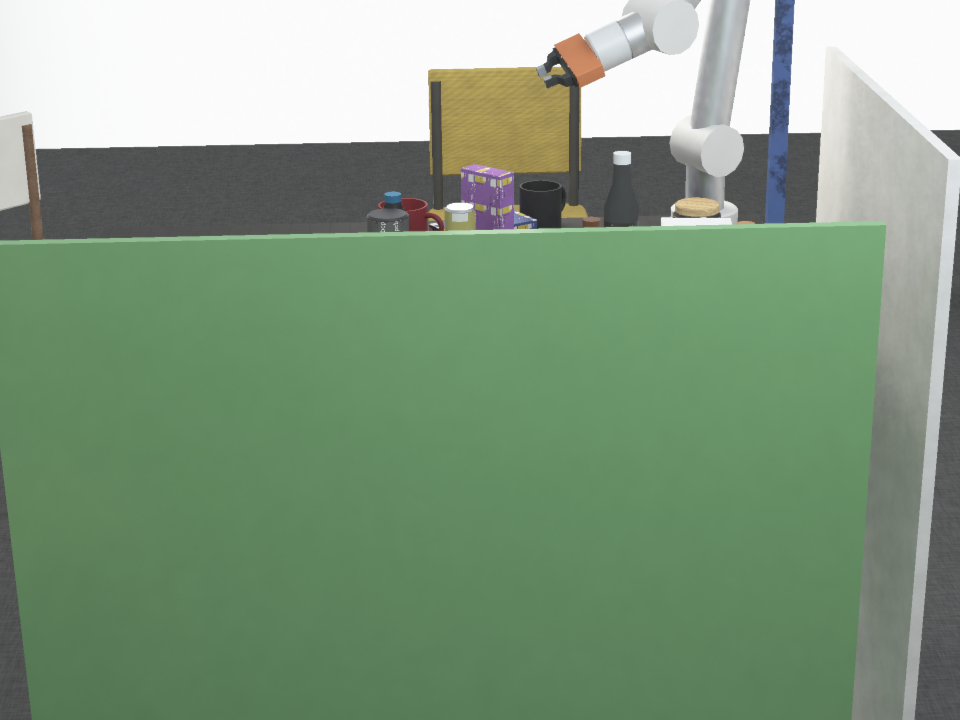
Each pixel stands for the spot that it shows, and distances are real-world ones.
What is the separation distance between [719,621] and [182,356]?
924 millimetres

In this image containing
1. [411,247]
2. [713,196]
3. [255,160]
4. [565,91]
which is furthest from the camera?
[255,160]

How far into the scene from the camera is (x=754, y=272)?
2.62 m

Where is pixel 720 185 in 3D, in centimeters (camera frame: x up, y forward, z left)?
(33.0, 343.0, -45.5)

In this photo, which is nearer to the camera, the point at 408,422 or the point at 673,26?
the point at 408,422

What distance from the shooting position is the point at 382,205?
10.982 feet

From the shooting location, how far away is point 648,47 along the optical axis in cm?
320.5

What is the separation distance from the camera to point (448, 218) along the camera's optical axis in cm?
313.1

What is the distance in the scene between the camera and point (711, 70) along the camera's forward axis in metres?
3.36

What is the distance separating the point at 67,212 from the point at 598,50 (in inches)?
155.58

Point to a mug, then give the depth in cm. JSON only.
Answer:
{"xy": [543, 202], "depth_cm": 341.3}

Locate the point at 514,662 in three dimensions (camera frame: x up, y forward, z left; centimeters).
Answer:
(-47.3, 283.7, -5.4)

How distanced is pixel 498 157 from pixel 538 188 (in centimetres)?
156.9

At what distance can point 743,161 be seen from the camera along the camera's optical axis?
7.30 metres

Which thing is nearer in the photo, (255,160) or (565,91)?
(565,91)

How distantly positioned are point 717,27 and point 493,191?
540mm

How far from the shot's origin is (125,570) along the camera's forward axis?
2.76 metres

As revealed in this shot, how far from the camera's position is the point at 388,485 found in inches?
107.12
